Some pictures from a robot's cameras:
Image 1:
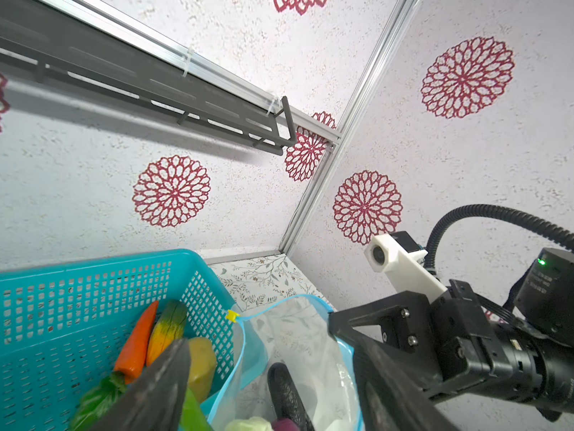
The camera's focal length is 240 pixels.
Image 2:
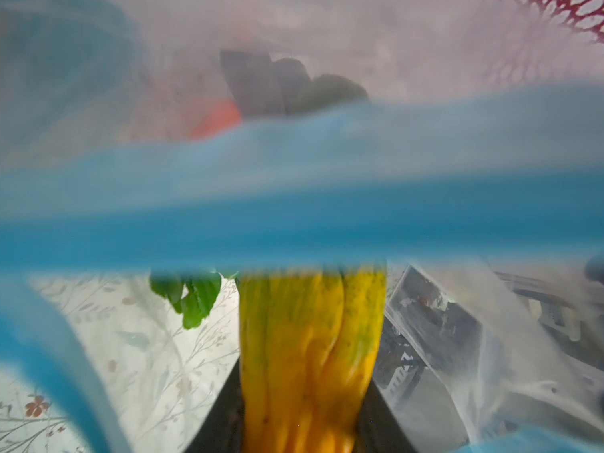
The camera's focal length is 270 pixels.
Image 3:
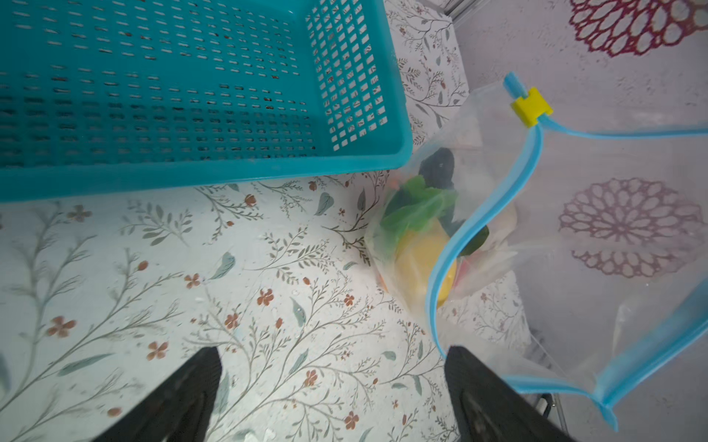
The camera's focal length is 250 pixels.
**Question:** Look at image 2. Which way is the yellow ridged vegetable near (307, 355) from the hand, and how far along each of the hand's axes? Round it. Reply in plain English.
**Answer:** Move the gripper 0 cm right, 3 cm up and 2 cm back.

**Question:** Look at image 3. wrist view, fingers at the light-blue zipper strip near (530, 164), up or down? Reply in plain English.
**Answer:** Go up to aim at the light-blue zipper strip near (530, 164).

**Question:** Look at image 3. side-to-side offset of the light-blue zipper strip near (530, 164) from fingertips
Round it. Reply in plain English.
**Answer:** For the light-blue zipper strip near (530, 164): 10 cm right.

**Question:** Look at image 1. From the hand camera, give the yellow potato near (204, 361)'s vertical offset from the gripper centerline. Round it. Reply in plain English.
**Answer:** Around 27 cm down, I think.

